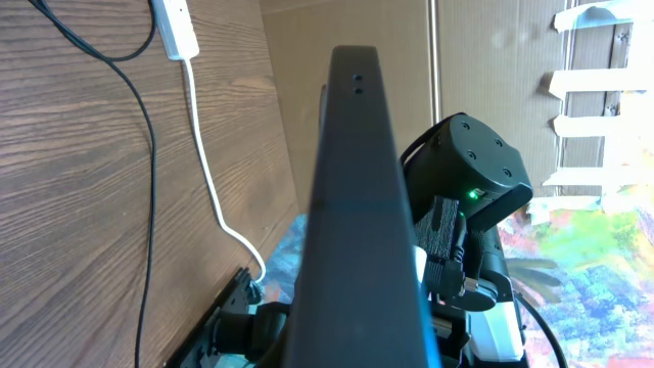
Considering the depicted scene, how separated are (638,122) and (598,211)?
249 millimetres

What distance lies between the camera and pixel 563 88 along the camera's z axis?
81.8 cm

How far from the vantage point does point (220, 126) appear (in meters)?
0.658

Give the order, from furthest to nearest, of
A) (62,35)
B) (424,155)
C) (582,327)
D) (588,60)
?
1. (582,327)
2. (588,60)
3. (62,35)
4. (424,155)

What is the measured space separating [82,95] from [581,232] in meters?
1.180

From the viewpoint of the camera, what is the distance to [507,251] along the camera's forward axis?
1004 mm

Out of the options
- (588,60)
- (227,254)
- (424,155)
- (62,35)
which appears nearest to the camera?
(424,155)

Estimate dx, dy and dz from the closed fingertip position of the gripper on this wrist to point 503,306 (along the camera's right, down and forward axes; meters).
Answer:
(0.157, 0.075, 0.199)

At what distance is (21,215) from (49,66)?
0.512 ft

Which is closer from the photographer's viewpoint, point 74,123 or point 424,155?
point 424,155

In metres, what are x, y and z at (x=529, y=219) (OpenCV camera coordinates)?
(0.586, 0.100, 0.957)

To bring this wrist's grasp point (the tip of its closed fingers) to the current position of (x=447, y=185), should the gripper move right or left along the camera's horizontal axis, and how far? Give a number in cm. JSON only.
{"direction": "right", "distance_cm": 7.5}

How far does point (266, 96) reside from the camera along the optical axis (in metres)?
0.885

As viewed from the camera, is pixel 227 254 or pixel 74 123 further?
pixel 227 254

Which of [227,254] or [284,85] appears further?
[284,85]

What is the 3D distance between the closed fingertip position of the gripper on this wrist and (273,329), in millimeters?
438

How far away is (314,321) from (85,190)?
1.405 feet

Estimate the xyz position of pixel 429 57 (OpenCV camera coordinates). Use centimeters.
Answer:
(26.4, -32.9, 86.0)

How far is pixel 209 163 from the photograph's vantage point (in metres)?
0.614

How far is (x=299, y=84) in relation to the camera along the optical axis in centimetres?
94.0

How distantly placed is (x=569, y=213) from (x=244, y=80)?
94.6cm

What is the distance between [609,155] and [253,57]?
37.24 inches

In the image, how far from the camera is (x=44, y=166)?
33.4 centimetres

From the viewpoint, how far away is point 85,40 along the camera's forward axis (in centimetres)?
38.7

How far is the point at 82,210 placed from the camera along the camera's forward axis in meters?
0.369

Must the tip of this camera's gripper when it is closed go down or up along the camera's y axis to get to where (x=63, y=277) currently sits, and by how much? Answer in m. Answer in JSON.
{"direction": "down", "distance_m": 0.064}

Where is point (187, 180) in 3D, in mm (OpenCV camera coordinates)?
(-232, -7, 549)
